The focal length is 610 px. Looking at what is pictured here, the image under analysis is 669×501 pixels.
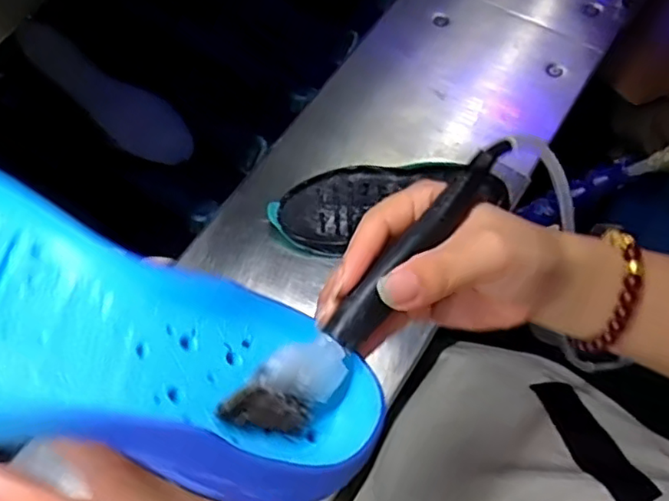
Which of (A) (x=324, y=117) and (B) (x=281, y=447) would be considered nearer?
(B) (x=281, y=447)

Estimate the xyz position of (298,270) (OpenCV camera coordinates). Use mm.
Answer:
(-35, 19, 576)

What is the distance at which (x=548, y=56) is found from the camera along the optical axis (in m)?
0.710

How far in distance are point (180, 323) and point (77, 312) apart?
0.129 ft

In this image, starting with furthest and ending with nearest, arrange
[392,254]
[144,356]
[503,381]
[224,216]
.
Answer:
[224,216]
[503,381]
[392,254]
[144,356]

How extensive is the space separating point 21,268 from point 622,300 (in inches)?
10.61

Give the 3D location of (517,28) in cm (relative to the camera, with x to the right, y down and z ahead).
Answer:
(21.1, -25.7, 72.3)

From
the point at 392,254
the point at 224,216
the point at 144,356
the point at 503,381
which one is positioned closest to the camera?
the point at 144,356

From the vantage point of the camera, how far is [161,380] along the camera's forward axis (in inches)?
8.87

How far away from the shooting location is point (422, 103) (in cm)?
65.1

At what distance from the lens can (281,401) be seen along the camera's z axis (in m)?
0.232

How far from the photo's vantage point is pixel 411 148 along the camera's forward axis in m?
0.630

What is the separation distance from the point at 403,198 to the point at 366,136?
356 millimetres

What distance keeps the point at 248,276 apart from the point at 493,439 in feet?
0.851

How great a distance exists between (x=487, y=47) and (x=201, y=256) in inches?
15.59

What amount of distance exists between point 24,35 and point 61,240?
52.4cm

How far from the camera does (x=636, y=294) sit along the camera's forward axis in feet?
0.994

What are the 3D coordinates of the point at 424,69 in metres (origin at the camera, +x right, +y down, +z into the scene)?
(0.096, -0.195, 0.667)

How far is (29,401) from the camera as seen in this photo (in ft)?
0.646

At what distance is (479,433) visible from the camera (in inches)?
18.26

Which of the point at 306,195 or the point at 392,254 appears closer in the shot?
the point at 392,254

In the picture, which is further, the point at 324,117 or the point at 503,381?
the point at 324,117

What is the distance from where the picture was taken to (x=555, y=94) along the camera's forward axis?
26.89 inches
